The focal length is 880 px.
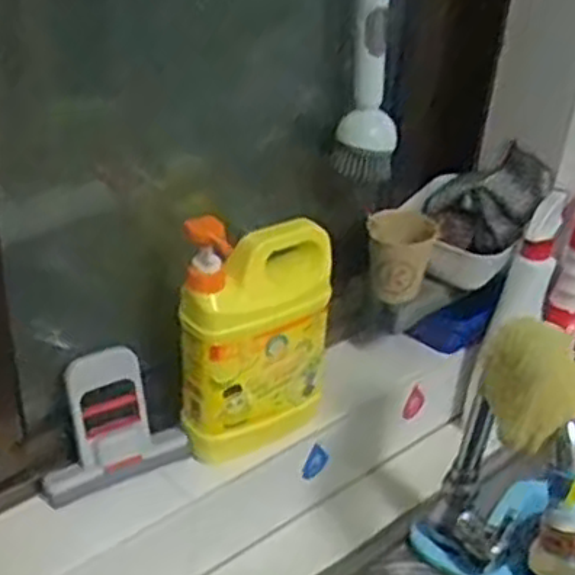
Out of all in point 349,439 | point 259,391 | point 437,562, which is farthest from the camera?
point 349,439

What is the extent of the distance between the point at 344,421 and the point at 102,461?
0.312 meters

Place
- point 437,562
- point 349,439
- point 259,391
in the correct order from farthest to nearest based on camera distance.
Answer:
1. point 349,439
2. point 437,562
3. point 259,391

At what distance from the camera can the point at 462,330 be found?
3.503 ft

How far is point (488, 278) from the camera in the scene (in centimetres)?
100.9

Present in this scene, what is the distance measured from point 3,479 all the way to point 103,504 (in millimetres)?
100

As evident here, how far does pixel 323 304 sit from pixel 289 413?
0.117 m

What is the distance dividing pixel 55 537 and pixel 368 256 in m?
0.446

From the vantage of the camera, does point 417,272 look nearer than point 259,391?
No

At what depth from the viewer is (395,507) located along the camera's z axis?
1.013 meters

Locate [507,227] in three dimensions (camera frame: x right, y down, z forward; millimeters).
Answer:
(241, -66, 987)

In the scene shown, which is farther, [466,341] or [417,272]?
[466,341]

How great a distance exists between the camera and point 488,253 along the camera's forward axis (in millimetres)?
990

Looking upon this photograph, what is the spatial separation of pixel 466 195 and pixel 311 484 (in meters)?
0.377

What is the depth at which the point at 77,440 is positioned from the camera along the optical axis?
79.4 cm

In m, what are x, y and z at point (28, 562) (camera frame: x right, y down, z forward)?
(-0.239, 0.254, 0.791)

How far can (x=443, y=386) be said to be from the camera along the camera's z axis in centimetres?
106.1

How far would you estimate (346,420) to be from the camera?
3.317 ft

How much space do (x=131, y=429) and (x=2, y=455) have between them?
0.120m

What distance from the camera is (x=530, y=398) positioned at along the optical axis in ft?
2.218

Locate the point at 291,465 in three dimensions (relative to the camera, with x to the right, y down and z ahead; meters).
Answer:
(0.004, 0.200, 0.983)

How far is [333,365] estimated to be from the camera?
100.1cm

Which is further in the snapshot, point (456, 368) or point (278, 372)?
point (456, 368)
